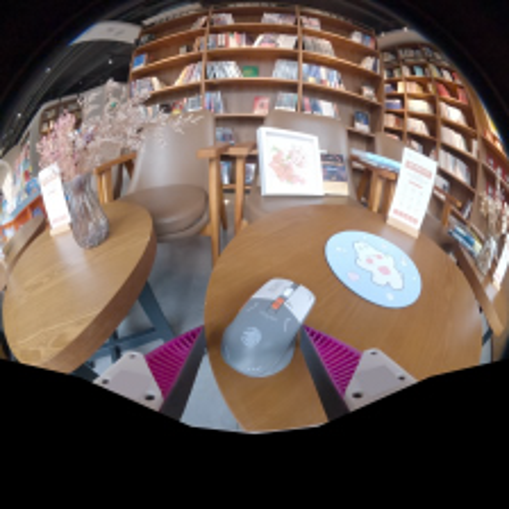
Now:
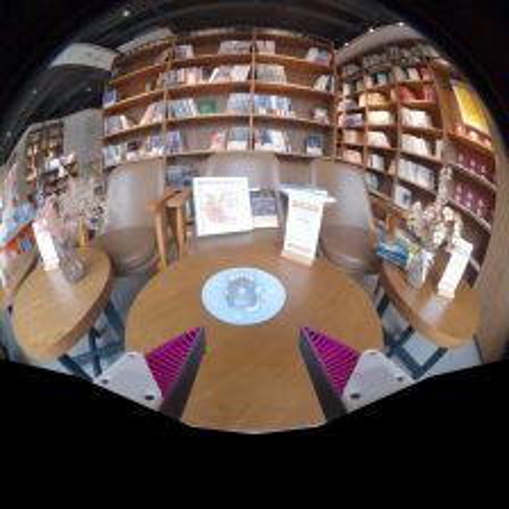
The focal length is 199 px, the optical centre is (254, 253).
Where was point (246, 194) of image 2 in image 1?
[317, 154]
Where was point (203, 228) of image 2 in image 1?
[269, 186]
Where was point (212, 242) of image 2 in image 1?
[280, 203]
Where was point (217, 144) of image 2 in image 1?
[260, 109]
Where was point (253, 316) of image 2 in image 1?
[403, 296]
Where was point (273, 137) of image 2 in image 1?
[323, 107]
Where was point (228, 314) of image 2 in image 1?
[377, 294]
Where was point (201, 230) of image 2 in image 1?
[267, 188]
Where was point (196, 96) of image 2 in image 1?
[238, 60]
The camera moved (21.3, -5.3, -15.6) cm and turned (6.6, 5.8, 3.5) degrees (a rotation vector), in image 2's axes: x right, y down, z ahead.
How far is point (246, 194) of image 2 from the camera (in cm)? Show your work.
In image 1: (317, 154)
Lens distortion: too large to triangulate
Depth by eye ≈ 100.7 cm
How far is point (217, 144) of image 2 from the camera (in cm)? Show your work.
In image 1: (260, 109)
Lens distortion: too large to triangulate
Depth by eye ≈ 186.0 cm
